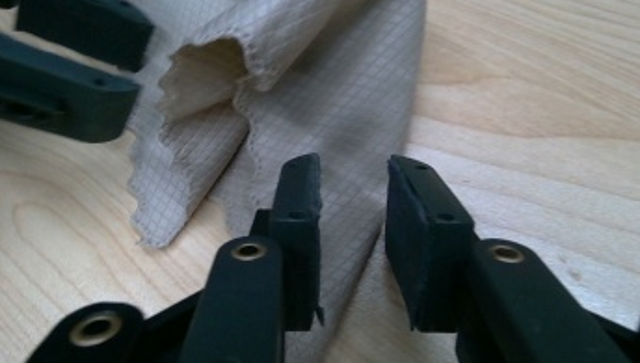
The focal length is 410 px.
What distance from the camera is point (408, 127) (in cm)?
12.3

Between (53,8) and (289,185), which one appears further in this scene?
(53,8)

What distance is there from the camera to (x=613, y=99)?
0.126m

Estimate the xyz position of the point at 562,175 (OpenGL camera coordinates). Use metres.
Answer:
(0.070, 0.002, -0.116)

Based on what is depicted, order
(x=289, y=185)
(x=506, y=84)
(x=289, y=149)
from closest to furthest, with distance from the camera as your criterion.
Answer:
(x=289, y=185) < (x=289, y=149) < (x=506, y=84)

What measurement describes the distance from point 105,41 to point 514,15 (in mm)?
146

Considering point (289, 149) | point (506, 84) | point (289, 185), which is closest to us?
point (289, 185)

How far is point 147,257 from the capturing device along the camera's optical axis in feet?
0.394

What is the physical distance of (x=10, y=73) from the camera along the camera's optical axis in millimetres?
101

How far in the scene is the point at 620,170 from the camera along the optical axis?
0.377 feet

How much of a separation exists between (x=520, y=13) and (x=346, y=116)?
0.293 feet

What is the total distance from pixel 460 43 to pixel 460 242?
9.9 cm

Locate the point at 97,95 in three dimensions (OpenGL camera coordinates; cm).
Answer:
(-6.0, 2.3, -10.8)

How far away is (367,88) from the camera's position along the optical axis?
110 mm

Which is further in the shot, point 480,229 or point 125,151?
point 125,151

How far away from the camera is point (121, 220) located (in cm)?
12.7

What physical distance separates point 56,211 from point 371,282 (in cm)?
10.5

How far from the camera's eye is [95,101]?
0.109 m

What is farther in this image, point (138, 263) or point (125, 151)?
point (125, 151)

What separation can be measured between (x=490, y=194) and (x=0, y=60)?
0.133 metres

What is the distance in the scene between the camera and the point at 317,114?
111 mm

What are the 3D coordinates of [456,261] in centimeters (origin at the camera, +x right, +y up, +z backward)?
(2.4, -1.4, -7.2)

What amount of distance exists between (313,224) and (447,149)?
0.069 metres
